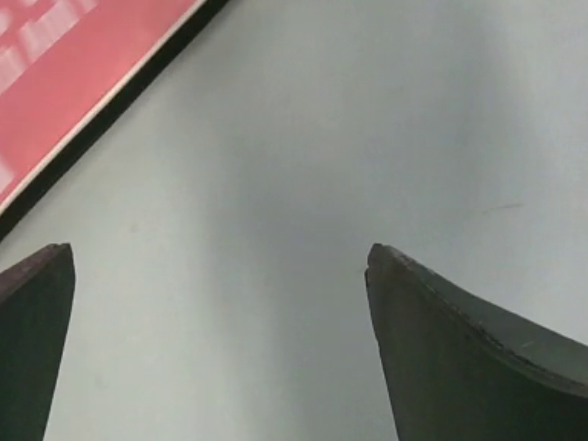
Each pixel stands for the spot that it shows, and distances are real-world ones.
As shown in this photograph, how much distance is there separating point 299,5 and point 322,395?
0.180 m

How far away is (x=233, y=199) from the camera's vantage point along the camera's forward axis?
293 millimetres

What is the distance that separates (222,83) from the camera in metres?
0.293

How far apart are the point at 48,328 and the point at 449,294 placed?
82mm

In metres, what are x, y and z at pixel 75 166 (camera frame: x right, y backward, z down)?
(-0.124, -0.329, -0.031)

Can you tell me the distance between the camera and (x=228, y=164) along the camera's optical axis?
0.294 m

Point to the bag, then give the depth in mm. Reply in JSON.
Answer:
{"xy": [34, 17], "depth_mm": 300}

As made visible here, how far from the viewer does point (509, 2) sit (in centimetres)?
24.6

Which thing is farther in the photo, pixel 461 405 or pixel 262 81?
pixel 262 81

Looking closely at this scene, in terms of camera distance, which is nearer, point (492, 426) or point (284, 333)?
point (492, 426)

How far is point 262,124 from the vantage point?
28.6 centimetres

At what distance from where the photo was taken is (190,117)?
30.1 centimetres

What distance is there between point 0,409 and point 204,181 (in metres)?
0.207

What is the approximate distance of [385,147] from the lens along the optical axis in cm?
26.6

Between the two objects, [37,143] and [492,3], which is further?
[37,143]

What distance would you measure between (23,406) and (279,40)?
8.42 inches

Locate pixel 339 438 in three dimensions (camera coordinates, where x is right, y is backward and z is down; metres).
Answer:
(0.019, -0.281, 0.097)

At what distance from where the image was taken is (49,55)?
0.298 metres
